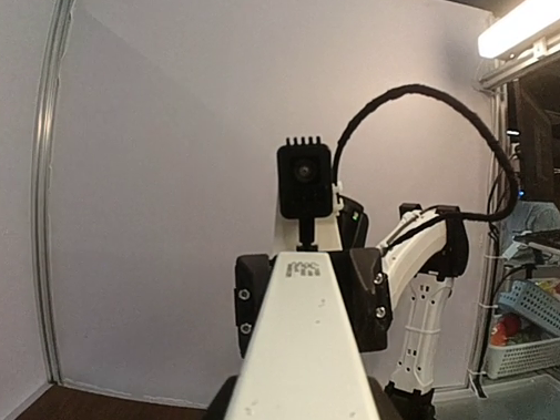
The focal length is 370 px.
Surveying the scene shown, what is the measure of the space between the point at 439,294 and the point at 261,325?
1.608 ft

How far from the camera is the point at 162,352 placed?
760mm

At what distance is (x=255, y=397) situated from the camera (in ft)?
0.220

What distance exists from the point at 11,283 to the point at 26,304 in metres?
0.075

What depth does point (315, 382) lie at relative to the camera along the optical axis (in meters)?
0.073

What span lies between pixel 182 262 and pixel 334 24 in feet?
1.976

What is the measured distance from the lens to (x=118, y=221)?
756mm

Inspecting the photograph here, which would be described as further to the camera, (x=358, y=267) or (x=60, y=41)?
(x=60, y=41)

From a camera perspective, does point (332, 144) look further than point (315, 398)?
Yes

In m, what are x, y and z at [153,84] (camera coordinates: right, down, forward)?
(-0.276, -0.269, 0.748)

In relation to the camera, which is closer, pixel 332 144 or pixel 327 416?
pixel 327 416

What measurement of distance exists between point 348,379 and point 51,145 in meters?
0.892

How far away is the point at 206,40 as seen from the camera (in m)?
0.744

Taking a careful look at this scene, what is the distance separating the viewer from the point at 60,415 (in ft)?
1.956

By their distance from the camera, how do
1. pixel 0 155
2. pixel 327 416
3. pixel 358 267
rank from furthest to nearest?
1. pixel 0 155
2. pixel 358 267
3. pixel 327 416

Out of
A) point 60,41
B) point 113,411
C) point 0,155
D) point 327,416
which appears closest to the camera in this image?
point 327,416

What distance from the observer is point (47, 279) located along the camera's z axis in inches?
29.72

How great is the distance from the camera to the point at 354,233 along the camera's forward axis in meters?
0.330

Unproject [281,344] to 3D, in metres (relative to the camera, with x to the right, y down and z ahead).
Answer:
(0.000, 0.035, 0.092)

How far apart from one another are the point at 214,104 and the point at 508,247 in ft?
2.347

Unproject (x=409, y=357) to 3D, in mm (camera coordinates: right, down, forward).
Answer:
(201, 232, 531)

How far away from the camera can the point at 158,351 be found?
760mm

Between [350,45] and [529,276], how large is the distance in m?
0.676
